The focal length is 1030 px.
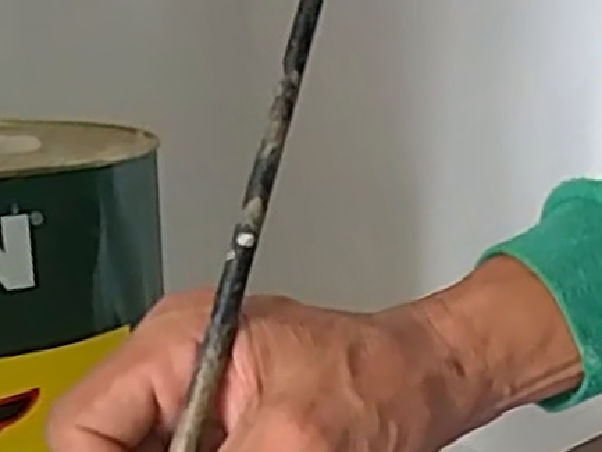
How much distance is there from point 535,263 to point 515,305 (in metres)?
0.02

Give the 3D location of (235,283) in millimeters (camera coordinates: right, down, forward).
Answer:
(-18, 16, 289)

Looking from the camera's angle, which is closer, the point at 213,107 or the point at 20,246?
the point at 20,246

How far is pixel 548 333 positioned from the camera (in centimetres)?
32.8

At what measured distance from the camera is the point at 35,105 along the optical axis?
61.4 cm

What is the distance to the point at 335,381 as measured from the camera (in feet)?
0.94

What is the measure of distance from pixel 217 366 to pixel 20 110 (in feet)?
1.21

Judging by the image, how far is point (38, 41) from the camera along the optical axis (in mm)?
598

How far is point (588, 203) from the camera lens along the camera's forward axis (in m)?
0.35

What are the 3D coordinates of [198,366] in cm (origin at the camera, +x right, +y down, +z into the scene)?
(-2.8, 3.9, 28.7)

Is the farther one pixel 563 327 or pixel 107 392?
pixel 563 327

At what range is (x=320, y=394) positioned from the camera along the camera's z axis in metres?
0.28

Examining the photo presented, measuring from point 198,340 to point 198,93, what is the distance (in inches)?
15.17

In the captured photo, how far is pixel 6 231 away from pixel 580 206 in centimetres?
19.3

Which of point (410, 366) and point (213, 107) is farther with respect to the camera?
point (213, 107)

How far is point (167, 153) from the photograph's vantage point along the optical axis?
661 millimetres

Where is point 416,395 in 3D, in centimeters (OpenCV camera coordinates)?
(3.4, 4.9, 29.5)

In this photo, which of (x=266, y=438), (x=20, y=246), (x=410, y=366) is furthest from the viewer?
(x=20, y=246)

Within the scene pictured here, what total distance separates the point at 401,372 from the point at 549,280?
65 millimetres

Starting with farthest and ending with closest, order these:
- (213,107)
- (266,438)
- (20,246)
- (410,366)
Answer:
(213,107), (20,246), (410,366), (266,438)

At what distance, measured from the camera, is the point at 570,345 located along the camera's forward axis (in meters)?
0.33

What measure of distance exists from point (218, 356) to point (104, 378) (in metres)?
0.03

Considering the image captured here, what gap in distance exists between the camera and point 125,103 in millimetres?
642
